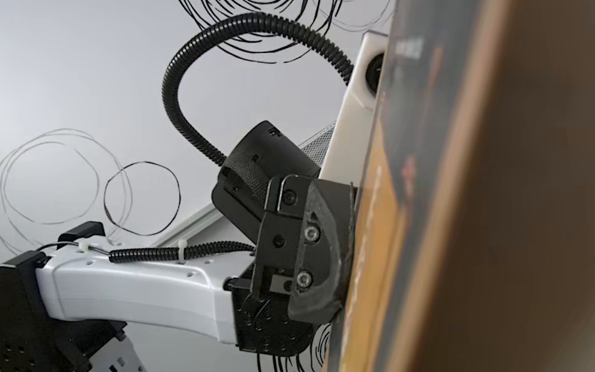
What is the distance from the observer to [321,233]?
0.203 metres

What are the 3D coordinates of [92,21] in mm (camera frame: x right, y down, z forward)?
(-321, -248, 772)

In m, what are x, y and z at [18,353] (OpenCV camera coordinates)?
(-0.245, 0.144, 0.419)

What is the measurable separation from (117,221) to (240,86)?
0.306 m

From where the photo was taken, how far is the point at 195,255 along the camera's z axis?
0.380 metres

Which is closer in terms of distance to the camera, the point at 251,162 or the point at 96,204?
the point at 251,162

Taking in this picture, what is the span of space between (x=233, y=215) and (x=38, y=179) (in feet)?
1.887

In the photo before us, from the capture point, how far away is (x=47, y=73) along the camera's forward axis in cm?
76.6

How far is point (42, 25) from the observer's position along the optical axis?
765 millimetres

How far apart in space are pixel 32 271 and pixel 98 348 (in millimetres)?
100

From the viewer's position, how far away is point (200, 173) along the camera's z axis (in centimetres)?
79.2

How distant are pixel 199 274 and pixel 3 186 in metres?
0.559

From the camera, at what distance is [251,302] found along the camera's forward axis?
12.86 inches

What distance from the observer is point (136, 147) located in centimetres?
78.2

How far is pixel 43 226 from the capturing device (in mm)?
769

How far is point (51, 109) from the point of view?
768mm

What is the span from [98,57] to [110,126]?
0.346 ft

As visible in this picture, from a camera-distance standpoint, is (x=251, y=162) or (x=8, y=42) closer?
(x=251, y=162)

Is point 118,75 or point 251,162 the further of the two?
point 118,75

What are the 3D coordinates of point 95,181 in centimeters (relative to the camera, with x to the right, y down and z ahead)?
(-32.8, -0.2, 77.6)

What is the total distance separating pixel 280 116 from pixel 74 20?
349mm
